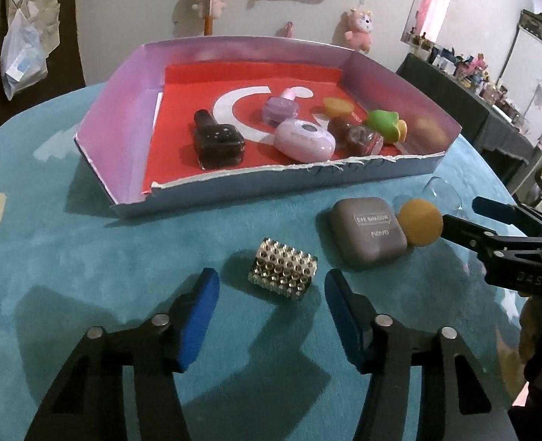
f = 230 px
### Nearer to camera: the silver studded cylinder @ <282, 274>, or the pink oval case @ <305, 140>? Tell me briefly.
The silver studded cylinder is closest.

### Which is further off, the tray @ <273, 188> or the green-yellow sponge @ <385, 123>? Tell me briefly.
The green-yellow sponge is the more distant one.

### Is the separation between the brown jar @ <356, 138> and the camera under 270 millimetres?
yes

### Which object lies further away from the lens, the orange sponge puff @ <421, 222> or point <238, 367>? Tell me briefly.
It would be the orange sponge puff @ <421, 222>.

